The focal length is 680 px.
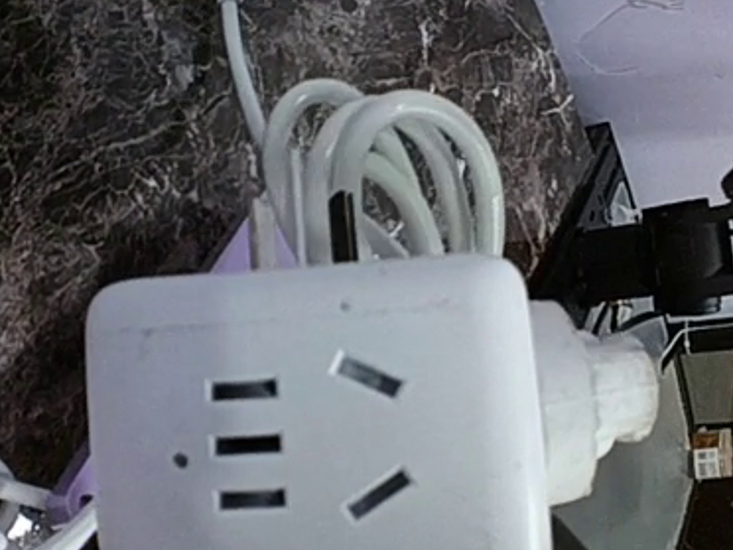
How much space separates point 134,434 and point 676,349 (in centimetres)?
82.7

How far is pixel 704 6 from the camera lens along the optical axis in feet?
1.907

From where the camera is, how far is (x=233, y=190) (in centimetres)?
28.8

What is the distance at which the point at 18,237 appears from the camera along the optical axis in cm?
21.0

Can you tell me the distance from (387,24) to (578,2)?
1.132 ft

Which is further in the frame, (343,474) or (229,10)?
(229,10)

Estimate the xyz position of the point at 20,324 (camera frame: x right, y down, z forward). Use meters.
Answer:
(-0.116, 0.019, 0.208)

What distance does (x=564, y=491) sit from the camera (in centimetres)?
9.2

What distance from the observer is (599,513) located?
1.898ft

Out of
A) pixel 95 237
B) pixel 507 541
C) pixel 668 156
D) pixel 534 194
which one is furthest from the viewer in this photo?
pixel 668 156

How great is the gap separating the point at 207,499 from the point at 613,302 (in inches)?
22.30

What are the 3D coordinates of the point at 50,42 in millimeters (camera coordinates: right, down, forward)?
(-117, -84, 221)

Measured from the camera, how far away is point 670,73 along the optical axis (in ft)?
2.110

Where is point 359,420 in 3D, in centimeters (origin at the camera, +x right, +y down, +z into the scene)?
(-0.1, 1.7, 7.6)

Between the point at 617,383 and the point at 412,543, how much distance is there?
4.1 cm

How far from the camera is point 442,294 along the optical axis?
80 millimetres

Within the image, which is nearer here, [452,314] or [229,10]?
[452,314]

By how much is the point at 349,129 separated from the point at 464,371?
0.074m

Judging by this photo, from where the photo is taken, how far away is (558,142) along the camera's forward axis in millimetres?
577

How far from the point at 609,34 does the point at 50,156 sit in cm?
59.9

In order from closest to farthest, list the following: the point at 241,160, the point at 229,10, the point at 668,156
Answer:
the point at 229,10, the point at 241,160, the point at 668,156

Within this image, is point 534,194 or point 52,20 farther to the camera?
point 534,194

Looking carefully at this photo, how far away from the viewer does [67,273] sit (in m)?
0.224
